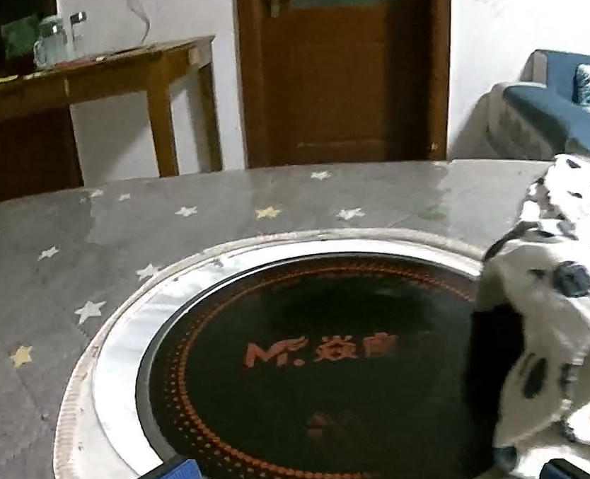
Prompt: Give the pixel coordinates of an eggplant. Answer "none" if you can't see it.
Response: none

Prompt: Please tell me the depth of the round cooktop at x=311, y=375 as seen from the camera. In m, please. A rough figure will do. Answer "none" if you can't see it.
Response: Its depth is about 0.28 m.

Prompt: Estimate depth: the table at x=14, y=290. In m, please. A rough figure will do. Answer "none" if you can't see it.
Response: Close to 0.40 m.

